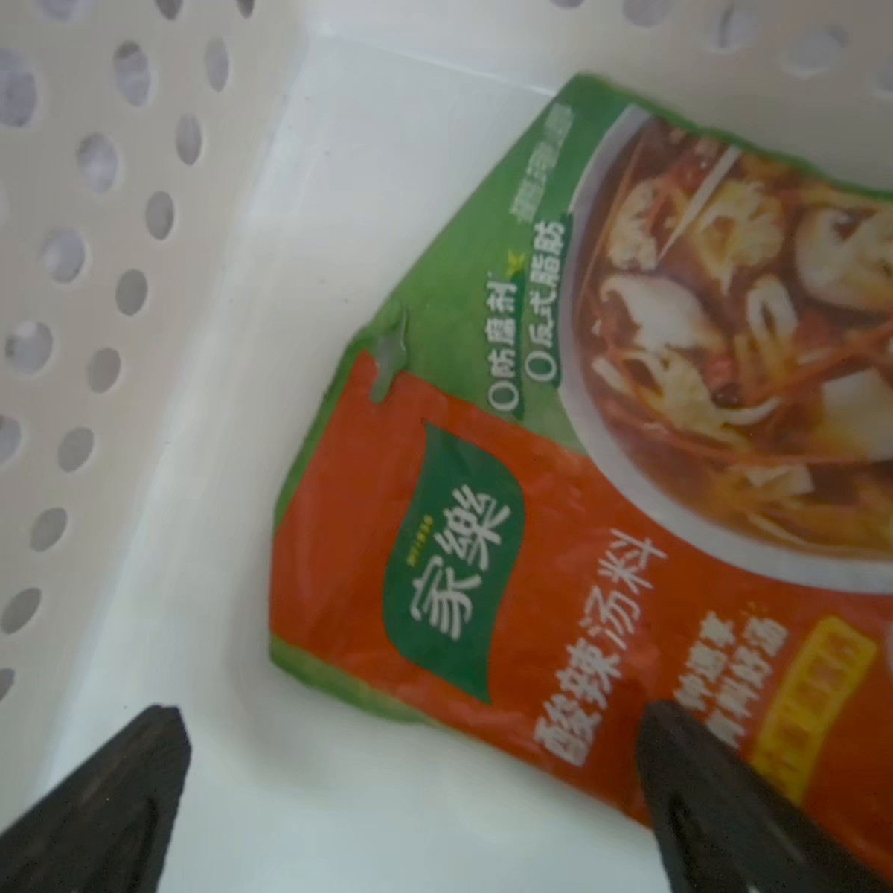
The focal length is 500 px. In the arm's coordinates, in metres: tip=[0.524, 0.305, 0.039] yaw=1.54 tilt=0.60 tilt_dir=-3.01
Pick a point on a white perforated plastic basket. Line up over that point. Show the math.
White perforated plastic basket: pixel (69, 225)
Going straight down, the gripper lands at: (416, 729)
Gap right in the image ~ -0.050 m
Gap up in the image ~ 0.078 m
Image right, in the arm's axes = (cos(yaw), sin(yaw)) = (cos(1.54), sin(1.54)) = (0.031, 1.000)
Image up, in the arm's axes = (-sin(yaw), cos(yaw)) = (-1.000, 0.031)
Move = gap right * image right + gap up * image up = -0.050 * (0.031, 1.000) + 0.078 * (-1.000, 0.031) = (-0.080, -0.048) m
Target = tip + move = (0.524, 0.305) + (-0.080, -0.048) = (0.444, 0.257) m
Length of the move = sqrt((-0.080)**2 + (-0.048)**2) = 0.093 m
Lined up before the move (within 0.02 m)? 0.093 >= 0.02, so no
